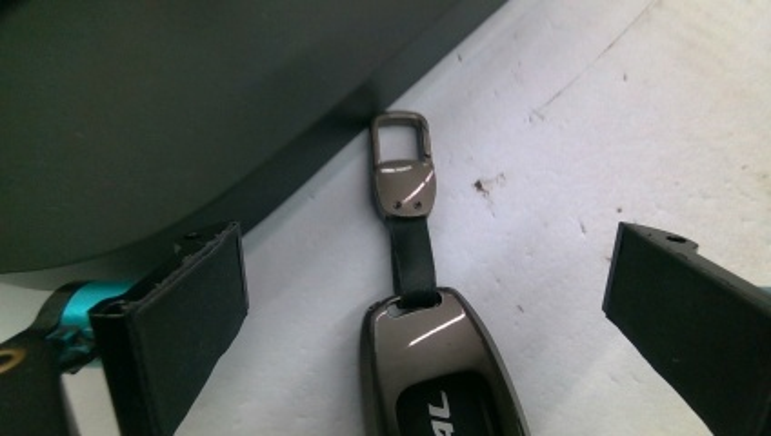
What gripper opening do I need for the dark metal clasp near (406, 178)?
2.0 centimeters.
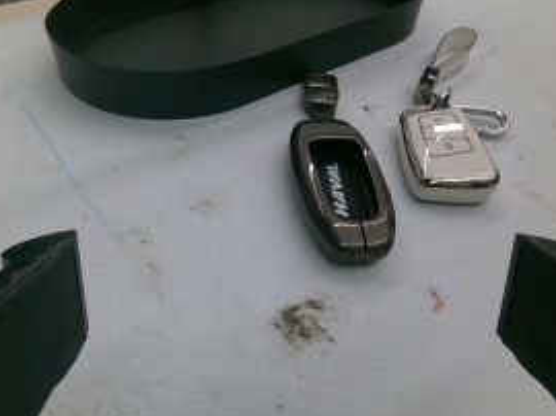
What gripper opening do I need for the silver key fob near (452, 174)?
4.0 centimeters.
